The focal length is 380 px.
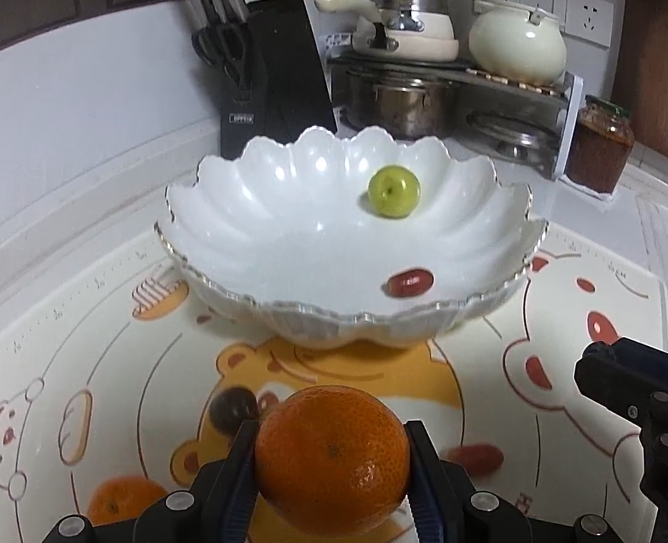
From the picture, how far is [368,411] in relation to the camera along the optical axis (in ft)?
0.32

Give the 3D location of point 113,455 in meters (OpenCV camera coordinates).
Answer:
(-0.129, 0.101, 0.173)

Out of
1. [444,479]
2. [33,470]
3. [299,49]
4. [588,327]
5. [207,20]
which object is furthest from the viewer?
[299,49]

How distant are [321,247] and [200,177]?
0.12 metres

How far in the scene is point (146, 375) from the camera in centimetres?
22.0

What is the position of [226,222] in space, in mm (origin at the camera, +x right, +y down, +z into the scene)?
(-93, -45, 320)

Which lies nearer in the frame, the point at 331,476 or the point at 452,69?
the point at 331,476

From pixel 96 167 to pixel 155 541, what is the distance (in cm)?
45.5

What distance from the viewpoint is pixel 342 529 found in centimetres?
8.1

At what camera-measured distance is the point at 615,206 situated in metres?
0.46

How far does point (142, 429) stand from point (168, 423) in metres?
0.02

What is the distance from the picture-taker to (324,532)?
0.267ft

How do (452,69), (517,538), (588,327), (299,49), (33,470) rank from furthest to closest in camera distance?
(452,69), (299,49), (588,327), (33,470), (517,538)

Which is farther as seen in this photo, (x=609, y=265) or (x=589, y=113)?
(x=589, y=113)

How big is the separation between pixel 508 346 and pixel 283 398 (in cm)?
15.5

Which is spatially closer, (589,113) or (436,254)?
(436,254)

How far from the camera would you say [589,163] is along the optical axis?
18.23 inches

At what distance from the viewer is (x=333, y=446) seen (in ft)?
0.28

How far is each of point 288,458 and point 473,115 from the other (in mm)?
617

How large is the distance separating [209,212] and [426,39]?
0.44m

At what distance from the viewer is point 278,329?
0.19m

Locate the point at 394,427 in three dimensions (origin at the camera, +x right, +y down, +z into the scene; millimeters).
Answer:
(17, 42, 97)

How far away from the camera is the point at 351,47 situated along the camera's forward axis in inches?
23.45
